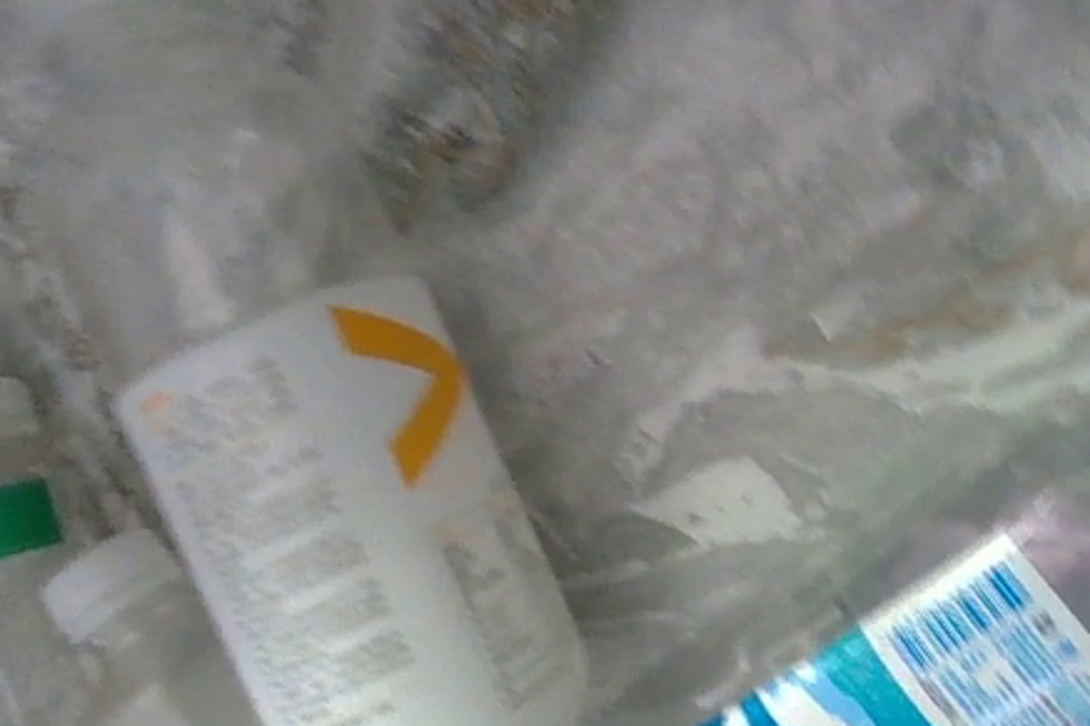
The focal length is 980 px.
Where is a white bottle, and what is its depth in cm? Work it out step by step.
Position in the image: (362, 565)
Opposite edges: (123, 428), (422, 290)
Span in the image = √((422 - 123)² + (428 - 290)²) = 329 px
True span ≈ 6.3 cm
Distance from the camera = focal length × true span / span in the image = 980 × 6.3 / 329 = 18.8 cm
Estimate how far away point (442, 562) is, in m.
0.182
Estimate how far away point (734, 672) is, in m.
0.226
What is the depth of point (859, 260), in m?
0.193
